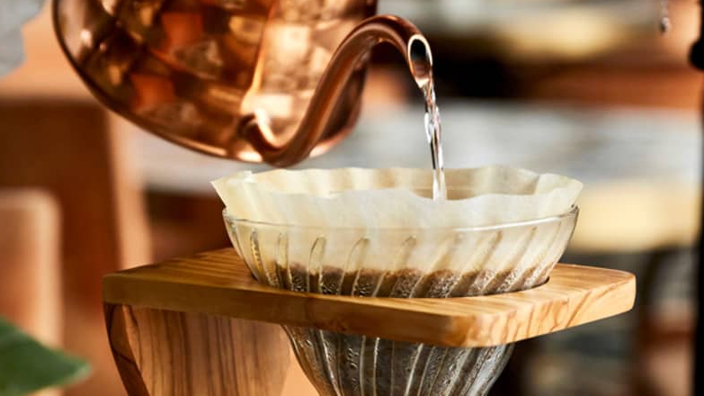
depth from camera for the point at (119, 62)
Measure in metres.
It's about 0.795 metres away.

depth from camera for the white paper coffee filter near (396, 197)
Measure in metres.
It's about 0.637 metres away.

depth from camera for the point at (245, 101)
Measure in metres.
It's about 0.783 metres away.

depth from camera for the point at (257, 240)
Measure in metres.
It's about 0.661 metres away.

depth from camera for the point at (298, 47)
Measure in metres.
It's about 0.786 metres away.

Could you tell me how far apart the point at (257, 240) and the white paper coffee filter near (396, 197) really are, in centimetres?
Somewhere around 5.2 centimetres.

